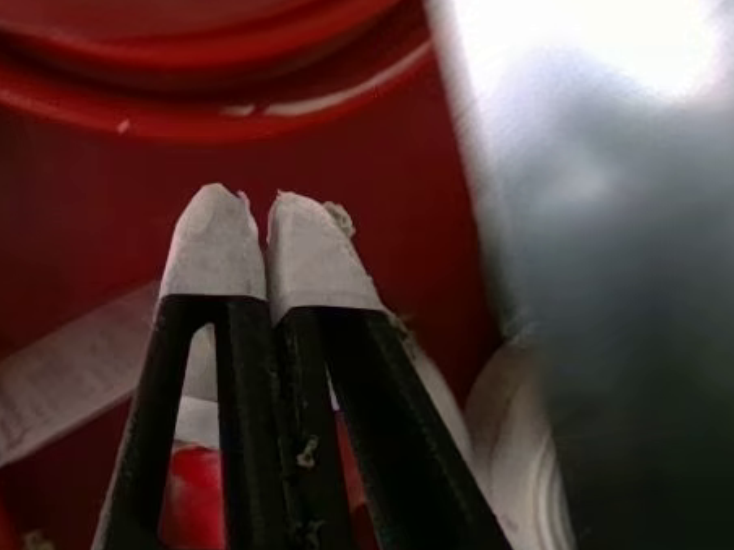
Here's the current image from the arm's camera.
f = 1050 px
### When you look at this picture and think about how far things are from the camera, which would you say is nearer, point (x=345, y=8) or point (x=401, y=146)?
point (x=345, y=8)

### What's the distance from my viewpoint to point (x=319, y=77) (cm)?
53.4

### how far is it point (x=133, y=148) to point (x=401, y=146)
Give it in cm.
17.1

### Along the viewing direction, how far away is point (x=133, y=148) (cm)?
61.9

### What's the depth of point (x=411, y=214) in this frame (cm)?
69.5

